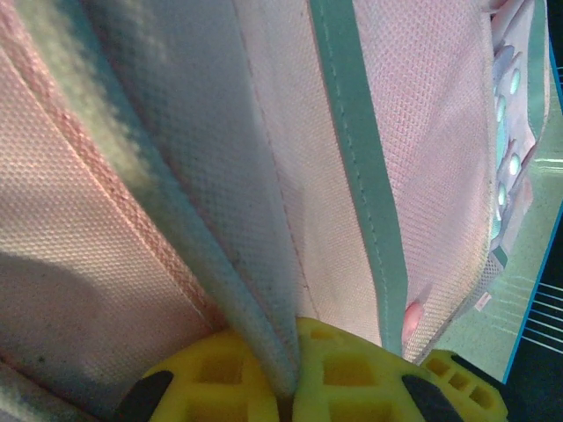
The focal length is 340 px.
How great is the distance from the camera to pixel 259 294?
68 millimetres

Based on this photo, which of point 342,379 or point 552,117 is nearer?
point 342,379

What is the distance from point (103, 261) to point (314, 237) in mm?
53

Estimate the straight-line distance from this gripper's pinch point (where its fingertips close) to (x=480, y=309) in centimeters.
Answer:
46.2

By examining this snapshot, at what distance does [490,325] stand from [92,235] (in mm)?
573

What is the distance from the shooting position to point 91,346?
7.0 centimetres

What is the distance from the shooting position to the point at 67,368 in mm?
69

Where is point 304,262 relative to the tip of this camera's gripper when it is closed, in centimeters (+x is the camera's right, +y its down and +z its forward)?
(0.5, -2.0, 0.1)

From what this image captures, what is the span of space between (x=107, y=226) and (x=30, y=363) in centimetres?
3.1

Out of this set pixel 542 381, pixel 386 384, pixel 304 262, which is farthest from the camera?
pixel 542 381

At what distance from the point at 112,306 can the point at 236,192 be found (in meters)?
0.035

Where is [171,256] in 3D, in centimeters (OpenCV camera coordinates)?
(-2.1, 0.9, 6.6)

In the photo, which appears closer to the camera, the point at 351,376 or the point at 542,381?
the point at 351,376

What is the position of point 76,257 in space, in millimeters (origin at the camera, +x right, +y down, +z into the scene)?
(-38, 9, 63)

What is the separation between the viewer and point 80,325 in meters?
0.068

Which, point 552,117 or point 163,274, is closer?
point 163,274

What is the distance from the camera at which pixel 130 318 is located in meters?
0.071

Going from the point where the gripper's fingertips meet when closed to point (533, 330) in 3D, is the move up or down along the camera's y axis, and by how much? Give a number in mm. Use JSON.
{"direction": "down", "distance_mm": 191}

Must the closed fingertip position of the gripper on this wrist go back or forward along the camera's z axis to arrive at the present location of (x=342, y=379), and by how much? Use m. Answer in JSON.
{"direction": "back", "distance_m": 0.023}

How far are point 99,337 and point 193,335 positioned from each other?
0.019 m

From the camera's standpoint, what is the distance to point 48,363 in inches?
2.62

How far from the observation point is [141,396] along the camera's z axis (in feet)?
0.183

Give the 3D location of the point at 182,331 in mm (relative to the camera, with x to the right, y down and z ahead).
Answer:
(-22, 27, 75)

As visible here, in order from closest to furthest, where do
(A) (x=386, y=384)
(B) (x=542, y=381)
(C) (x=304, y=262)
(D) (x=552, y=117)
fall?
(A) (x=386, y=384)
(C) (x=304, y=262)
(D) (x=552, y=117)
(B) (x=542, y=381)

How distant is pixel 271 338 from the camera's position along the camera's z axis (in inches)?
2.60

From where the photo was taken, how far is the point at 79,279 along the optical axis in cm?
6.5

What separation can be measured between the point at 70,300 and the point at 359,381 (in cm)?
5.9
